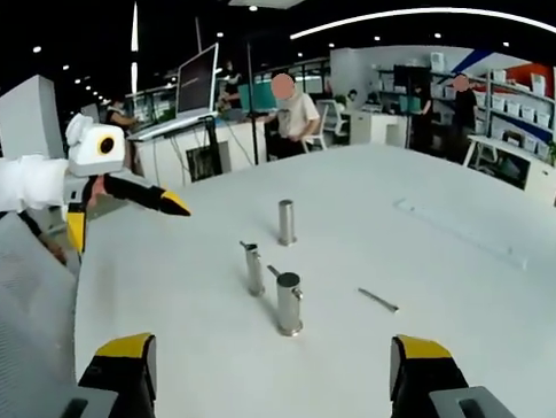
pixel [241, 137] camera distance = 2111mm.
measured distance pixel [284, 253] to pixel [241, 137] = 1943mm.
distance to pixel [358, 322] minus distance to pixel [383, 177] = -389mm.
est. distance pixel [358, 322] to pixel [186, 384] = 173mm.
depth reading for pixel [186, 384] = 158mm.
